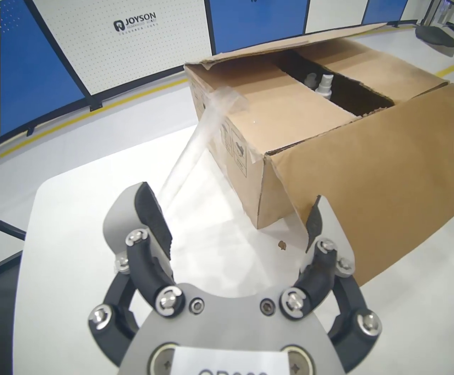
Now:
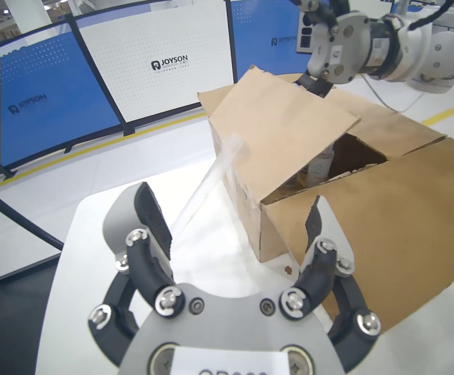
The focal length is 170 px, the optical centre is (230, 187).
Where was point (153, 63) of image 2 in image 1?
[116, 23]
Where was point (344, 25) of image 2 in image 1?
out of view
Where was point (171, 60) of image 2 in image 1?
[137, 19]
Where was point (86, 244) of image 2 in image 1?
[54, 230]
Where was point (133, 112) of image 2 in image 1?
[98, 82]
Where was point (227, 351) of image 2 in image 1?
on the gripper
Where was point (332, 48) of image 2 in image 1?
out of view
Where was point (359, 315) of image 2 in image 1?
on the gripper
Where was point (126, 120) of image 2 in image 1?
[91, 93]
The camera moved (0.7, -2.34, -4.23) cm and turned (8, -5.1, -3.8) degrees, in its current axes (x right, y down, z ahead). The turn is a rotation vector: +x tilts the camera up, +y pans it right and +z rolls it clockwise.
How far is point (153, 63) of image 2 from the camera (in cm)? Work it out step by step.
Same point in image 1: (116, 23)
Lens distortion: too large to triangulate
Depth ≈ 173.2 cm
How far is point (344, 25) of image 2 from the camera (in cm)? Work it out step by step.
Same point in image 1: out of view, so can't triangulate
Depth ≈ 15.9 cm
